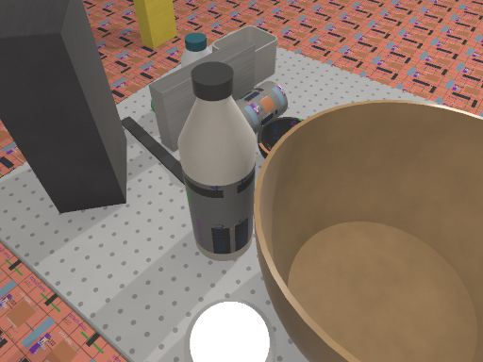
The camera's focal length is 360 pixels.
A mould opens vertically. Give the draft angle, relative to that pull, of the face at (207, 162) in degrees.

24

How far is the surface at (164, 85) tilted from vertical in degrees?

89

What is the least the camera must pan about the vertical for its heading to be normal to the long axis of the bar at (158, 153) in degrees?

48

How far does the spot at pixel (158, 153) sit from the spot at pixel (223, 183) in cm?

22.5

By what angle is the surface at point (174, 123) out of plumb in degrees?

0

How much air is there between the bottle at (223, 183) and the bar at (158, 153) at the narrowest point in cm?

3.4

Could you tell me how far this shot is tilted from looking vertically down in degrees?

41

